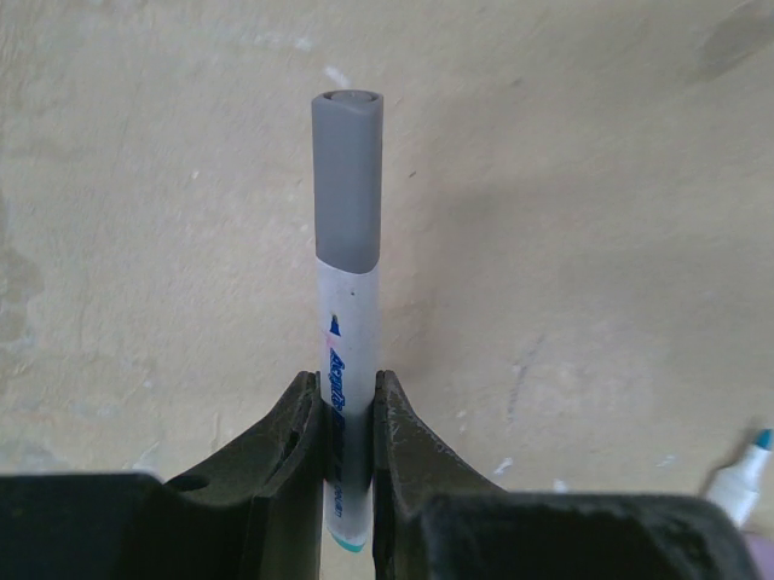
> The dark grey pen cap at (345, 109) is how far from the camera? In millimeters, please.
It's roughly 84mm from the lens.
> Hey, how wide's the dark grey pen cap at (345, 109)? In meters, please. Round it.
Just about 0.01m.
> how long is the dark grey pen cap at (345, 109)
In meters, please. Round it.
Best guess, 0.03m.
